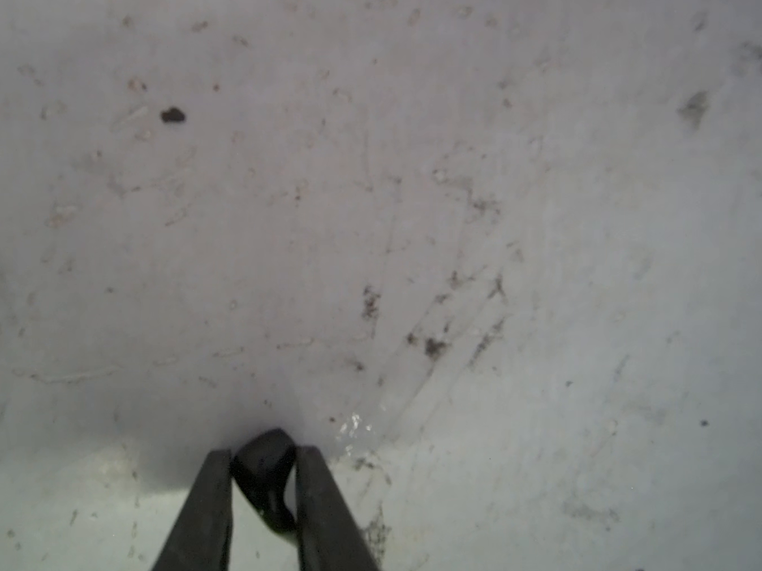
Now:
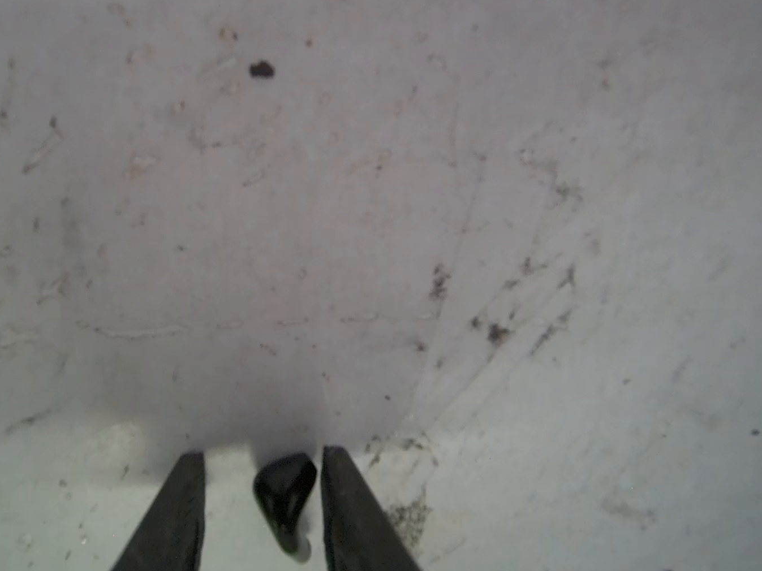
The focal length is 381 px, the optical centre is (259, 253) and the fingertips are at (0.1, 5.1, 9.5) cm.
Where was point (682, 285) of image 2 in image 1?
[609, 285]
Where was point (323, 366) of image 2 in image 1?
[264, 394]
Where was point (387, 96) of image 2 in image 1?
[297, 130]
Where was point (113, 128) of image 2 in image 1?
[33, 181]
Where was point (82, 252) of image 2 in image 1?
[13, 302]
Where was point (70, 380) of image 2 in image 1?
[10, 428]
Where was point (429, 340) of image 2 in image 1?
[366, 359]
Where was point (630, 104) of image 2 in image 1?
[533, 119]
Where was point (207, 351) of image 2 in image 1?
[146, 389]
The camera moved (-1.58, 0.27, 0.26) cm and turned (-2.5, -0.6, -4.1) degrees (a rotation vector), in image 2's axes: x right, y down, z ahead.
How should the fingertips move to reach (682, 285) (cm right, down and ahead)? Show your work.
In image 1: (609, 285)
Lens distortion: small
With the camera's turn undone = (609, 285) rotated by (2.5, 0.6, 4.1) degrees = (612, 294)
Disparity in x = 612 - 682 = -70 px
Pixels from centre = 612 - 259 = 353 px
Depth = (focal length × move right - pixels from centre × move ahead) / disparity = (381 × (-1.58) - 353 × 0.26) / (-70) = (-601.98 - 91.78) / (-70) = -693.76 / (-70) = 9.9 cm
Right of the camera = (x - centre x) × depth / focal length = (682 - 259) × 9.9 / 381 = 11.0 cm
Down from the camera = (y - centre y) × depth / focal length = (285 - 253) × 9.9 / 381 = 0.8 cm
Offset = (right, down, depth) - fingertips = (11.0, 0.8, 9.9) - (0.1, 5.1, 9.5) = (10.9, -4.3, 0.4) cm
Is that point where the fingertips would close? no
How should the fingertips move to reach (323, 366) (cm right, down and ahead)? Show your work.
In image 1: (264, 394)
Lens distortion: small
With the camera's turn undone = (264, 394) rotated by (2.5, 0.6, 4.1) degrees = (259, 376)
Disparity in x = 259 - 323 = -64 px
Pixels from centre = 259 - 259 = 0 px
Depth = (focal length × move right - pixels from centre × move ahead) / disparity = (381 × (-1.58) - 0 × 0.26) / (-64) = (-601.98 - 0) / (-64) = -601.98 / (-64) = 9.4 cm
Right of the camera ≈ 1.6 cm
Down from the camera ≈ 2.6 cm
Offset = (right, down, depth) - fingertips = (1.6, 2.6, 9.4) - (0.1, 5.1, 9.5) = (1.5, -2.5, -0.1) cm
Is that point where the fingertips would close? no
